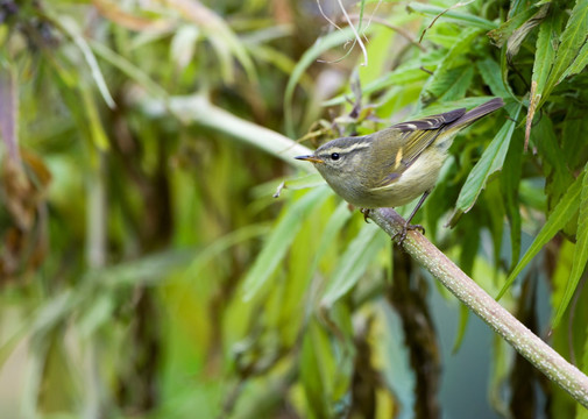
Input: Camera distance of the narrow pointed leaf at pixel [550, 228]? Tell me briefly.
Output: Roughly 45.6cm.
Input: Say the depth of the small bird. Answer in a sentence.
Output: The camera is 57.9cm from the small bird.
Input: Under 30cm from the camera, the green leaf at pixel [576, 251]? Yes or no?
Output: No
Input: What depth does the camera see the point at [555, 23] at? Answer in a sentence.
Output: The camera is 44.9cm from the point at [555, 23].
Input: Tell me the distance from the viewpoint to the point at [273, 328]. Answer in a sentence.
Output: It's about 74.2cm away.
Input: Estimate depth: the point at [413, 70]. Tell me briefly.
Output: Somewhere near 53.9cm.
